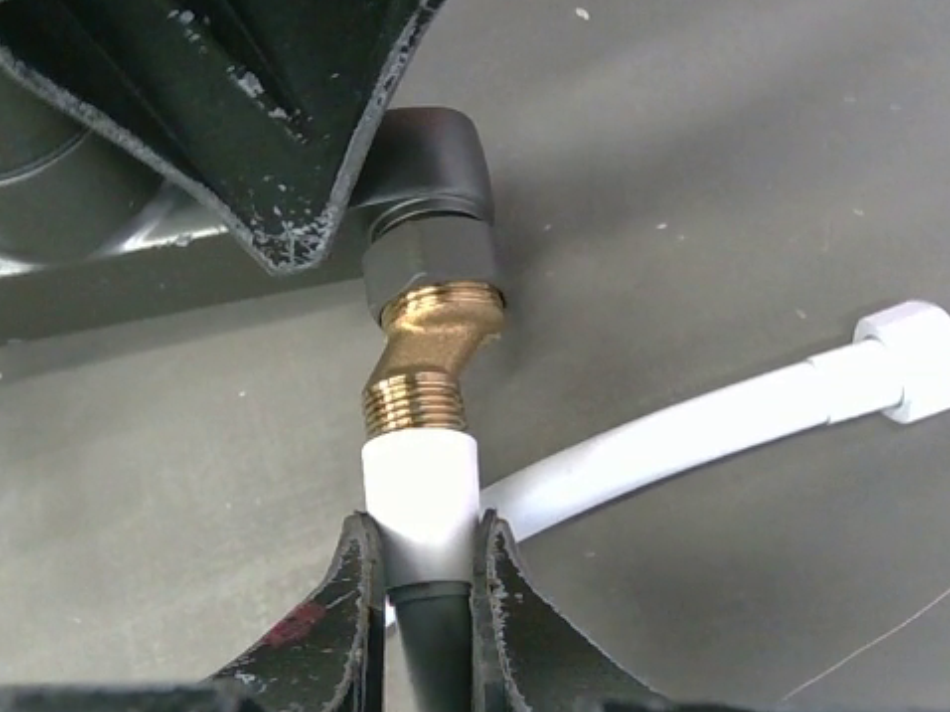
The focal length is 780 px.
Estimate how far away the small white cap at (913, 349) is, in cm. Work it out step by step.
True span ~ 2.4 cm
Edge pixels: (898, 307), (937, 413)
Span in pixels = sqrt((937 - 898)**2 + (413 - 307)**2) = 113 px
Distance from the camera = focal length * true span / span in pixels = 780 * 2.4 / 113 = 16.6 cm
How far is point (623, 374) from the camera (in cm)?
18.5
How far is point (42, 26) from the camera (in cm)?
10.1
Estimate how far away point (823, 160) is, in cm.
18.7
